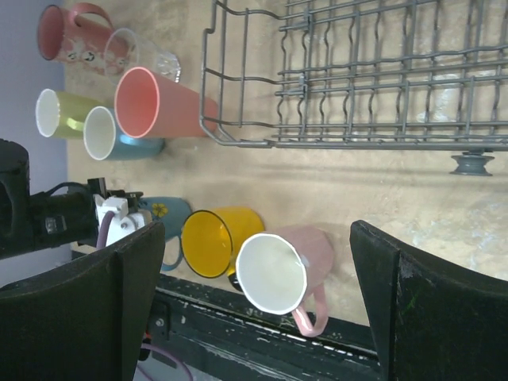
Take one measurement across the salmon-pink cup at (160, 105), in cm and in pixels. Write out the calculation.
Actual size ≈ 7.4 cm
Edges: (160, 75), (160, 136)
Size in the image = 136 - 75 = 61 px
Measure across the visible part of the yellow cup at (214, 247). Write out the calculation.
Actual size ≈ 9.9 cm
Edges: (203, 276), (232, 206)
Size in the image = sqrt((232 - 203)^2 + (276 - 206)^2) = 76 px
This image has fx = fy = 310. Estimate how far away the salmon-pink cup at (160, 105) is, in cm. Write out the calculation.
Distance from the camera = focal length * actual size / size in the image = 310 * 7.4 / 61 = 37.6 cm
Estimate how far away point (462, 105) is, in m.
0.313
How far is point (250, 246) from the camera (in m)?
0.336
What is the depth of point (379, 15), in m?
0.349
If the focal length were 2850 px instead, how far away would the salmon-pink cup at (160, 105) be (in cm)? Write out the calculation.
Distance from the camera = focal length * actual size / size in the image = 2850 * 7.4 / 61 = 345.7 cm
